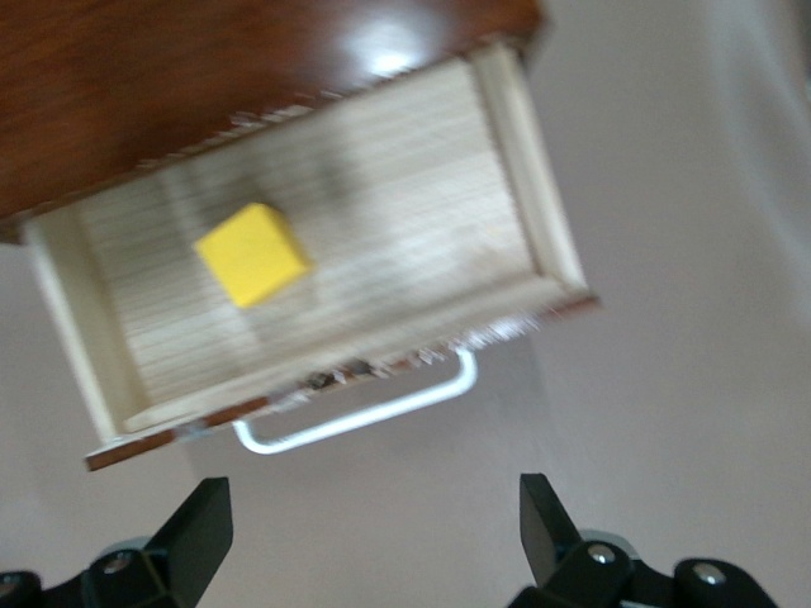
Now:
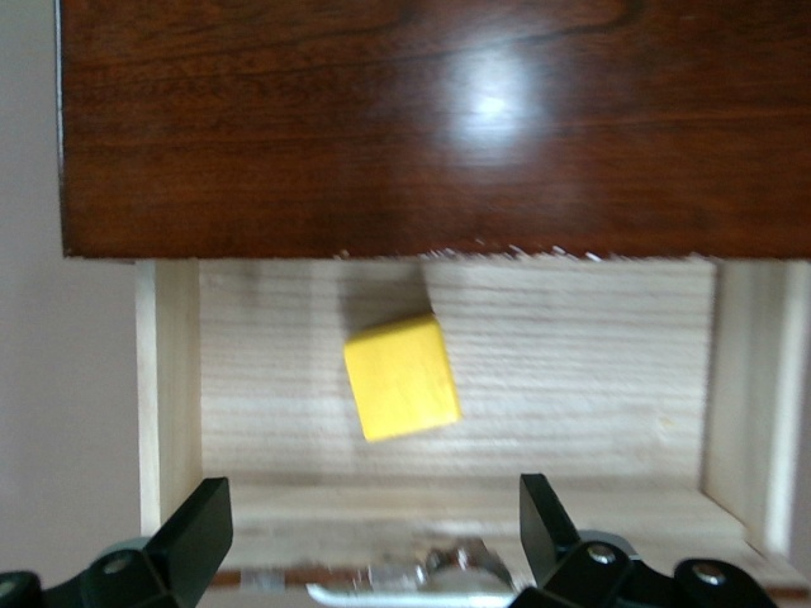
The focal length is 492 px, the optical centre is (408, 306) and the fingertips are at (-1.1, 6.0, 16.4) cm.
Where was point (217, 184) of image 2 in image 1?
[42, 145]
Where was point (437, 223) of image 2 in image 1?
[202, 114]
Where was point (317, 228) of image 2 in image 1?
[121, 150]
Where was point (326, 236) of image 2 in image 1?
[128, 153]
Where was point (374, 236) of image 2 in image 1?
[162, 141]
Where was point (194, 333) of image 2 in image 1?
[102, 291]
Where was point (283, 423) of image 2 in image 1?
[197, 338]
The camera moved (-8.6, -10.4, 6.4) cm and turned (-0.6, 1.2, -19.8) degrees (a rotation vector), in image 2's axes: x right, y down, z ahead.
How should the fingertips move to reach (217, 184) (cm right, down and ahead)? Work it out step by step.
Match in image 1: (42, 145)
Lens distortion: small
Without the rotation = (42, 145) rotated by (0.6, -1.2, 19.8) degrees = (103, 18)
Parallax in y = 18 − 184 = -166 px
Pixels from centre = 18 − 306 = -288 px
Depth = (focal length × move down − pixels from centre × move ahead) ÷ parallax = (492 × (-10.4) − (-288) × 6.4) ÷ (-166) = (-5116.8 − (-1843.2)) ÷ (-166) = -3273.6 ÷ (-166) = 19.7 cm
Right of the camera = (x − centre x) × depth ÷ focal length = (217 − 408) × 19.7 ÷ 492 = -7.6 cm
Down from the camera = (y − centre y) × depth ÷ focal length = (184 − 306) × 19.7 ÷ 492 = -4.9 cm
From the fingertips = (right, down, depth) − fingertips = (-7.6, -4.9, 19.7) − (-1.1, 6.0, 16.4) = (-6.5, -10.9, 3.3) cm
Between the fingers? no
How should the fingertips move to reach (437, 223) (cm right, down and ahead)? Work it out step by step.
Match in image 1: (202, 114)
Lens distortion: small
Without the rotation = (202, 114) rotated by (0.6, -1.2, 19.8) degrees = (268, 46)
Parallax in y = 46 − 223 = -177 px
Pixels from centre = 46 − 306 = -260 px
Depth = (focal length × move down − pixels from centre × move ahead) ÷ parallax = (492 × (-10.4) − (-260) × 6.4) ÷ (-177) = (-5116.8 − (-1664)) ÷ (-177) = -3452.8 ÷ (-177) = 19.5 cm
Right of the camera = (x − centre x) × depth ÷ focal length = (437 − 408) × 19.5 ÷ 492 = 1.1 cm
Down from the camera = (y − centre y) × depth ÷ focal length = (223 − 306) × 19.5 ÷ 492 = -3.3 cm
From the fingertips = (right, down, depth) − fingertips = (1.1, -3.3, 19.5) − (-1.1, 6.0, 16.4) = (2.2, -9.3, 3.1) cm
Between the fingers? no
